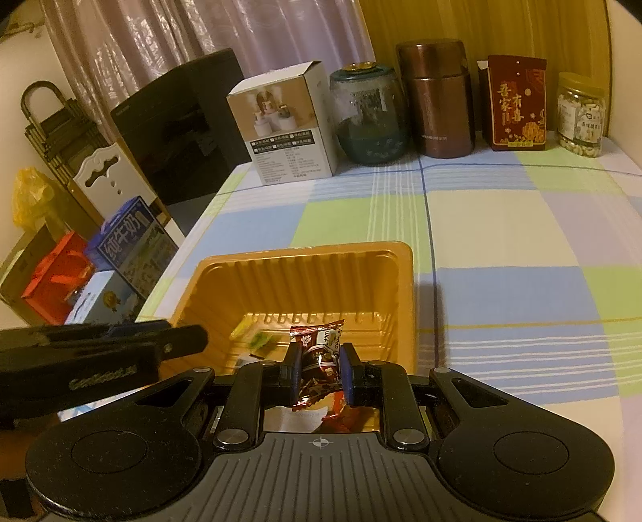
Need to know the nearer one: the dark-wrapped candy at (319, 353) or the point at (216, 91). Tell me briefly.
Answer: That would be the dark-wrapped candy at (319, 353).
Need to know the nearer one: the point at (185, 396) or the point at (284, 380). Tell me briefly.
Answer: That would be the point at (185, 396).
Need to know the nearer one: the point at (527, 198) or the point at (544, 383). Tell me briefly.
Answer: That would be the point at (544, 383).
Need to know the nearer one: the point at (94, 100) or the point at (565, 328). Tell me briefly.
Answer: That would be the point at (565, 328).
